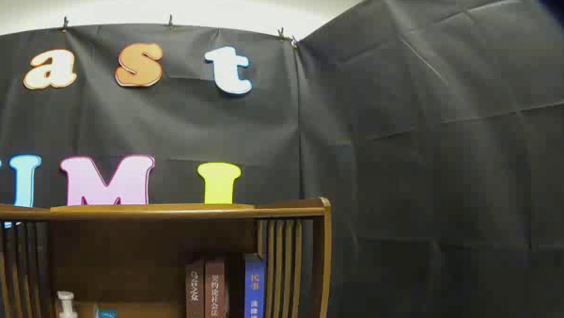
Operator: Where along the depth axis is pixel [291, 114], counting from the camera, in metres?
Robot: 1.33 m
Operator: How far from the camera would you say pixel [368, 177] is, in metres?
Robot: 1.07 m
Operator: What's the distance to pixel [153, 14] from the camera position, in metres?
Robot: 1.29 m
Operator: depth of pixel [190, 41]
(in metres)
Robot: 1.27 m
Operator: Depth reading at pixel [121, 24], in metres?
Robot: 1.17 m
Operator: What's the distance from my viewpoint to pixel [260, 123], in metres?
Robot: 1.25 m
